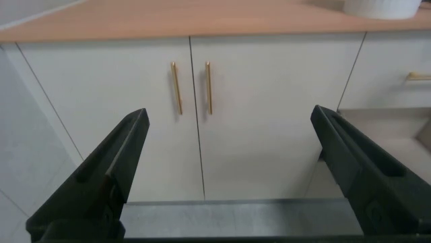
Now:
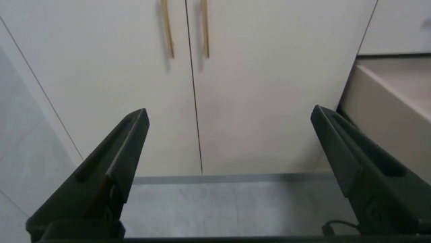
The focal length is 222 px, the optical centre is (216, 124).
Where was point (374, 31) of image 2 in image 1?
[352, 91]
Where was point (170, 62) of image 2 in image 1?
[178, 115]
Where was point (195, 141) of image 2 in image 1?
[199, 173]
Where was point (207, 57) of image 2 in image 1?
[210, 114]
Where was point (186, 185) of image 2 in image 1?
[189, 207]
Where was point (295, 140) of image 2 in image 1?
[287, 172]
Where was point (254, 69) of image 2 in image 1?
[250, 120]
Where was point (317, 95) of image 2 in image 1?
[305, 138]
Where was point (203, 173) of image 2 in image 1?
[205, 198]
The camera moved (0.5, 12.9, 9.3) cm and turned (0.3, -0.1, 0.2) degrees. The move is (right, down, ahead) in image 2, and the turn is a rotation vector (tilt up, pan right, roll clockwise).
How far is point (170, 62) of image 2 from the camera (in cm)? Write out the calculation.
Match in image 1: (178, 115)
Lens distortion: small
Without the rotation = (178, 115) rotated by (-0.3, 0.1, -0.2) degrees = (178, 116)
Shift in y = 116 - 62 = 54 px
Pixels from centre = 116 - 124 = -8 px
Depth = (focal length × move down - pixels from centre × move ahead) / shift = (222 × 12.9 - (-8) × 9.3) / 54 = (2863.8 - (-74.4)) / 54 = 2938.2 / 54 = 54.4 cm
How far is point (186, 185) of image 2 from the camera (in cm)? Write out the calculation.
Match in image 1: (189, 207)
Lens distortion: small
Without the rotation = (189, 207) rotated by (-0.3, 0.1, -0.2) degrees = (190, 208)
Shift in y = 208 - 185 = 23 px
Pixels from centre = 208 - 124 = 84 px
Depth = (focal length × move down - pixels from centre × move ahead) / shift = (222 × 12.9 - 84 × 9.3) / 23 = (2863.8 - 781.2) / 23 = 2082.6 / 23 = 90.5 cm
